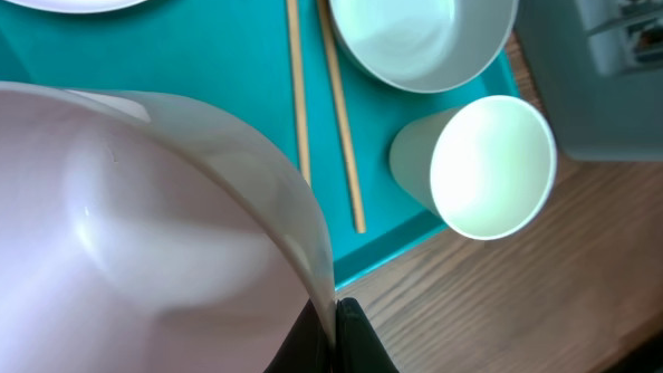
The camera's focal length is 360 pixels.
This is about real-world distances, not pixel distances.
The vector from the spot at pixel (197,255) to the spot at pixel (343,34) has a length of 154 millimeters.
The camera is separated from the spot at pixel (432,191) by 186 millimeters.
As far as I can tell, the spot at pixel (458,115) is 186 millimeters from the camera.
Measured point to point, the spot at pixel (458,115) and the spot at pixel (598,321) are 298 millimeters apart.
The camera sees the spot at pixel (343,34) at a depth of 219 millimeters.
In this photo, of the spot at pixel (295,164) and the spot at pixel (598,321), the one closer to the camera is the spot at pixel (295,164).
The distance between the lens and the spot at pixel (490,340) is 320 millimeters.
